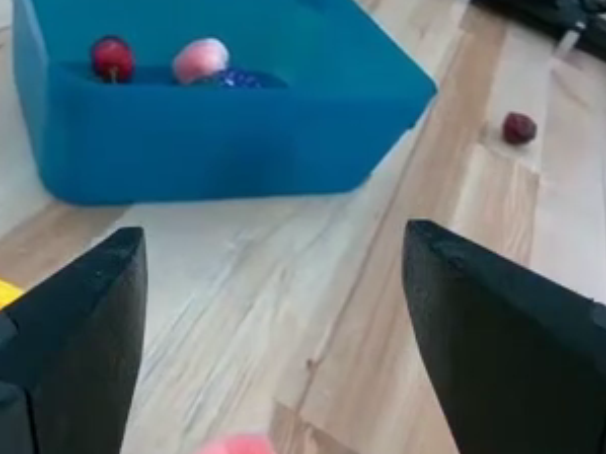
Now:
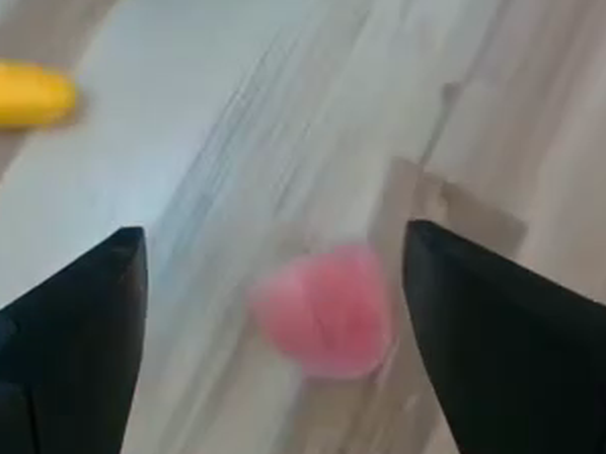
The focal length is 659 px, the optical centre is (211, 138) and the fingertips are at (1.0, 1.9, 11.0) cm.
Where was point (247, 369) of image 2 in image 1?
out of view
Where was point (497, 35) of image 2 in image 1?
[338, 334]
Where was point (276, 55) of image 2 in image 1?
[187, 320]
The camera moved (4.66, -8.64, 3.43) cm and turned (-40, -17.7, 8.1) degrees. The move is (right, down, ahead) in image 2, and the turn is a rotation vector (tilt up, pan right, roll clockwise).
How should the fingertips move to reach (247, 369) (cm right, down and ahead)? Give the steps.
In image 1: out of view, so can't triangulate
Depth by eye: about 17.2 cm
Right of the camera = (x - centre x) * depth / focal length = (247 - 211) * 17.2 / 659 = 0.9 cm
Down from the camera = (y - centre y) * depth / focal length = (369 - 138) * 17.2 / 659 = 6.0 cm
From the fingertips = (right, down, depth) - fingertips = (0.9, 6.0, 17.2) - (1.0, 1.9, 11.0) = (-0.1, 4.1, 6.2) cm
If I closed now, would that point be between the fingertips? no
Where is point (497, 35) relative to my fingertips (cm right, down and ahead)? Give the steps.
In image 1: (338, 334)
Lens distortion: small
Without the rotation = (338, 334) rotated by (40, 17.7, -8.1) degrees = (589, -199)
Disparity in y = -199 - 35 = -234 px
Pixels from centre = -199 - 138 = -337 px
Depth = (focal length * move down - pixels from centre * move ahead) / disparity = (659 * (-8.64) - (-337) * 3.43) / (-234) = (-5693.76 - (-1155.91)) / (-234) = -4537.85 / (-234) = 19.4 cm
Right of the camera = (x - centre x) * depth / focal length = (497 - 211) * 19.4 / 659 = 8.4 cm
Down from the camera = (y - centre y) * depth / focal length = (35 - 138) * 19.4 / 659 = -3.0 cm
From the fingertips = (right, down, depth) - fingertips = (8.4, -3.0, 19.4) - (1.0, 1.9, 11.0) = (7.4, -4.9, 8.4) cm
If I closed now, would that point be between the fingertips? no
